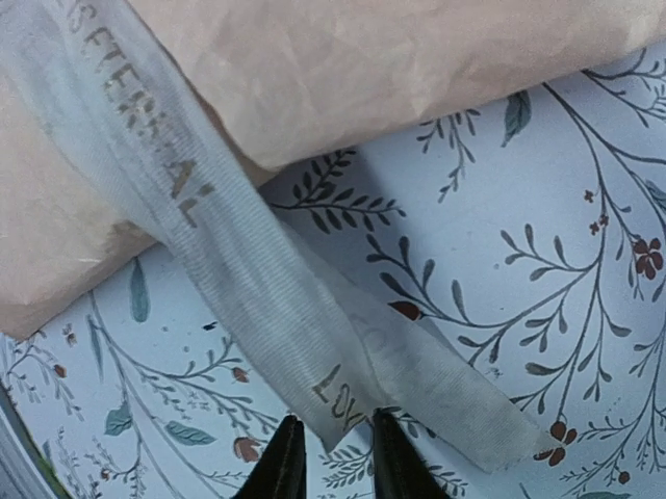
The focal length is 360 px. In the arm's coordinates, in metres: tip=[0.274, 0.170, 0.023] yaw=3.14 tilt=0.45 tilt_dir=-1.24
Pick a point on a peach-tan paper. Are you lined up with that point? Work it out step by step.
Peach-tan paper: at (304, 78)
Spot straight below the gripper: (339, 428)
Error right in the picture ≈ -0.002 m
Error up in the picture ≈ 0.090 m
Picture right, in the arm's axes = (cos(yaw), sin(yaw)) = (cos(3.14), sin(3.14)) = (-1.000, 0.002)
Picture up, in the arm's axes = (-sin(yaw), cos(yaw)) = (-0.002, -1.000)
Move = error right × picture right + error up × picture up = -0.002 × (-1.000, 0.002) + 0.090 × (-0.002, -1.000) = (0.002, -0.090) m
New position = tip + move = (0.274, 0.170) + (0.002, -0.090) = (0.276, 0.080) m
Length of the move = √(0.002² + (-0.090)²) = 0.090 m
Lined up (within 0.02 m)? 0.090 ≥ 0.02, so no
